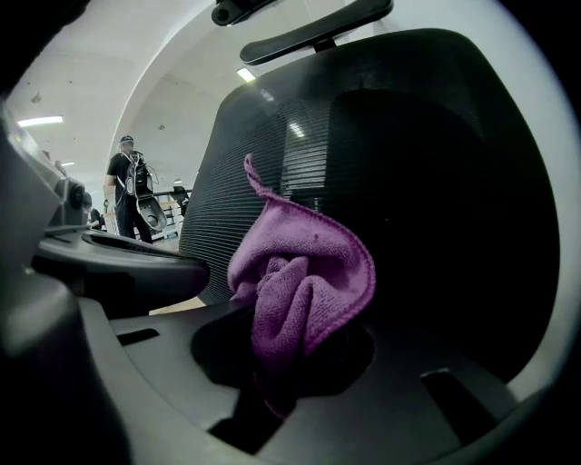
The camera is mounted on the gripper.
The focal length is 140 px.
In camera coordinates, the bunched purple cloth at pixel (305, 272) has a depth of 78 mm.
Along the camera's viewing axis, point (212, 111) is 2755 mm out.
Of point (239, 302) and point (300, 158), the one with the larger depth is point (300, 158).
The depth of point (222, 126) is 227 mm.
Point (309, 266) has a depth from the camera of 83 mm.
